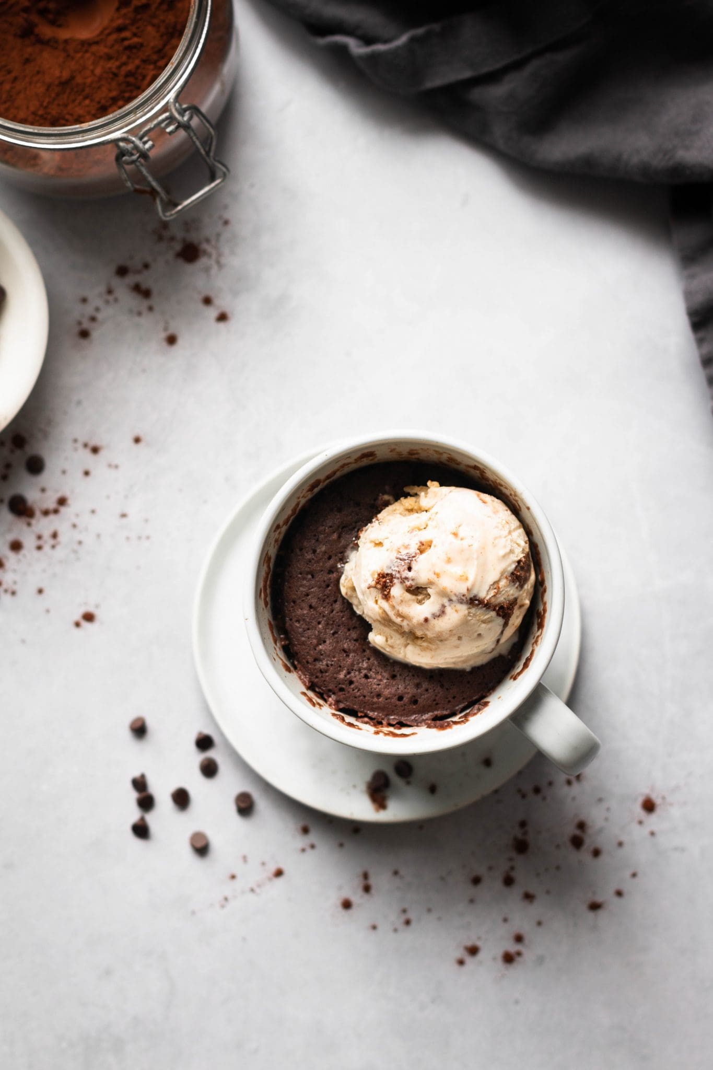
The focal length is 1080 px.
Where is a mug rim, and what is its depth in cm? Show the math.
Location: (465, 725)
Endpoints: (292, 475), (503, 719)
Size in the image = sqrt((503 - 292)^2 + (719 - 475)^2) = 323 px
Real size: about 9.8 cm
Distance = focal length * real size / size in the image = 1080 * 9.8 / 323 = 32.8 cm
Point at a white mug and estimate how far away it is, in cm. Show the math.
Location: (508, 691)
Endpoints: (287, 483), (588, 762)
Size in the image = sqrt((588 - 287)^2 + (762 - 483)^2) = 410 px
Real size: about 12.7 cm
Distance = focal length * real size / size in the image = 1080 * 12.7 / 410 = 33.5 cm
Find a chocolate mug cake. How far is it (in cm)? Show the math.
Location: (403, 593)
Endpoints: (358, 717), (448, 466)
Size in the image = sqrt((448 - 358)^2 + (717 - 466)^2) = 267 px
Real size: about 8.7 cm
Distance = focal length * real size / size in the image = 1080 * 8.7 / 267 = 35.2 cm
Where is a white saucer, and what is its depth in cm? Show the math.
Location: (306, 746)
Endpoints: (194, 627), (498, 784)
Size in the image = sqrt((498 - 194)^2 + (784 - 627)^2) = 342 px
Real size: about 12.4 cm
Distance = focal length * real size / size in the image = 1080 * 12.4 / 342 = 39.2 cm
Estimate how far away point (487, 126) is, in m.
0.416
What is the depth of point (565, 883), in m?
0.415
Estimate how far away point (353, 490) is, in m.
0.359
